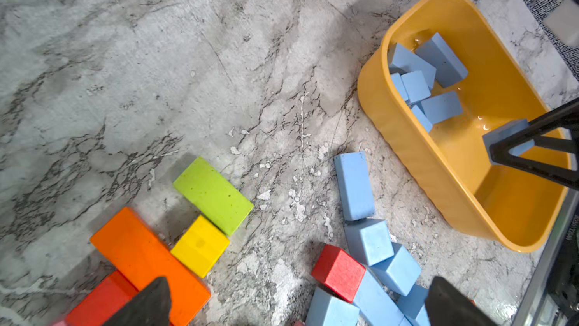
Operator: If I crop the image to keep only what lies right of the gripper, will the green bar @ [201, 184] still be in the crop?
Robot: no
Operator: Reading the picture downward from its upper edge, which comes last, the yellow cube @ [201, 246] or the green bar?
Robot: the yellow cube
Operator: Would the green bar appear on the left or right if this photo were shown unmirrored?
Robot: left
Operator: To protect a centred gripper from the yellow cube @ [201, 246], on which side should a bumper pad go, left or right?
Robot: left
